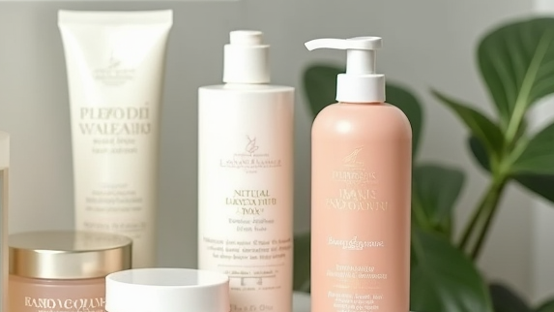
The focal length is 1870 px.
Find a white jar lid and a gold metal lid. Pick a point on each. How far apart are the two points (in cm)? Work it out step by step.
White jar lid: at (168, 295), depth ~ 95.4 cm
Gold metal lid: at (68, 254), depth ~ 100.0 cm
Gap across the image ~ 5.4 cm
Depth gap = 100.0 - 95.4 = 4.6 cm
Straight-line distance = sqrt(gap across the image**2 + depth gap**2) = sqrt(5.4**2 + 4.6**2) = 7.1 cm
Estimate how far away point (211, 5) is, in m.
1.178
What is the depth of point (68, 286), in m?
1.004
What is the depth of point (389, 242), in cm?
97.7
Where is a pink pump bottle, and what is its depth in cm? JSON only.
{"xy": [360, 215], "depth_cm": 97.7}
